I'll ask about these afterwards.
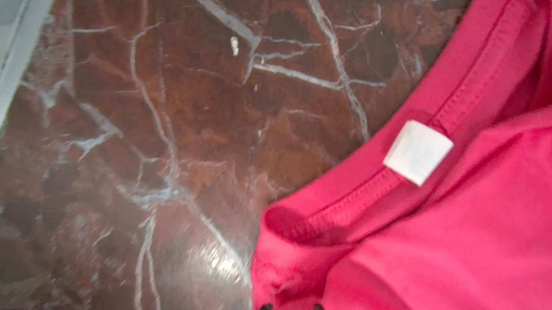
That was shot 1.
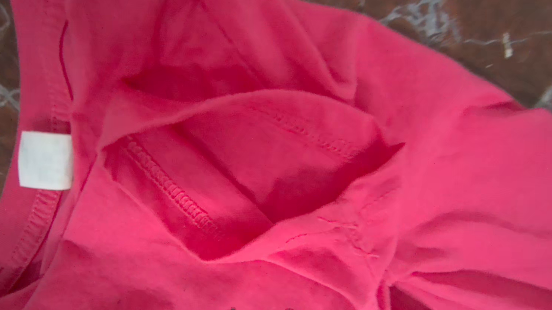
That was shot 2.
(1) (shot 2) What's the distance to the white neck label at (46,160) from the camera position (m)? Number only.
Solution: 0.12
